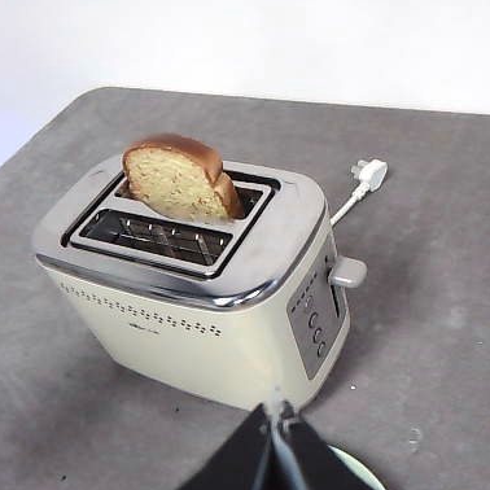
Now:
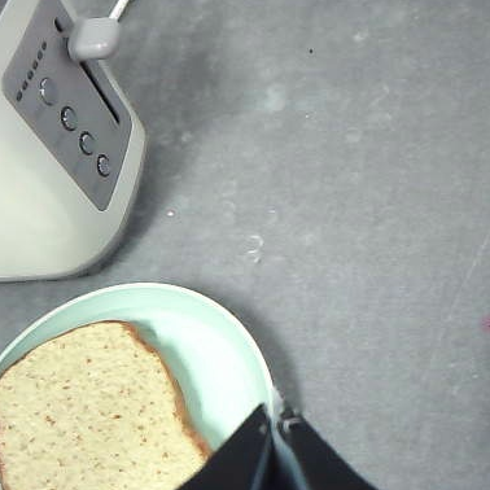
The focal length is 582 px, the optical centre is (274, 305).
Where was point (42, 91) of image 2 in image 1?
[306, 304]
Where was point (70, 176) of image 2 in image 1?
[301, 358]
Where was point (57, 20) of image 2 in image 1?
[327, 256]
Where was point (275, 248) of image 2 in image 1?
[431, 445]
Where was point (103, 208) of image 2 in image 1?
[311, 378]
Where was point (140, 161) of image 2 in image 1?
[342, 343]
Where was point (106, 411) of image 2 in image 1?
out of view
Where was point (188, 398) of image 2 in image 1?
out of view
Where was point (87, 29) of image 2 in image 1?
[344, 266]
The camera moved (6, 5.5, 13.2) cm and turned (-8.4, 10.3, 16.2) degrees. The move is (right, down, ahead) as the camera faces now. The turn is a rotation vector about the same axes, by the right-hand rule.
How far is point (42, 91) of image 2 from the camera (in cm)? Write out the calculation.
Same point in image 1: (306, 304)
Lens distortion: small
With the camera's turn undone = (306, 304) rotated by (8.4, -10.3, -16.2) degrees = (188, 224)
Shift in x = 188 - 42 = 146 px
Pixels from centre = 188 - 274 = -86 px
Depth = (focal length × move right - pixels from centre × move ahead) / shift = (582 × 6 - (-86) × 13.2) / 146 = (3492 - (-1135.2)) / 146 = 4627.2 / 146 = 31.7 cm
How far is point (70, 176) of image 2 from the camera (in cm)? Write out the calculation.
Same point in image 1: (301, 358)
Lens distortion: small
With the camera's turn undone = (301, 358) rotated by (8.4, -10.3, -16.2) degrees = (199, 279)
Shift in x = 199 - 70 = 129 px
Pixels from centre = 199 - 274 = -75 px
Depth = (focal length × move right - pixels from centre × move ahead) / shift = (582 × 6 - (-75) × 13.2) / 129 = (3492 - (-990)) / 129 = 4482 / 129 = 34.7 cm
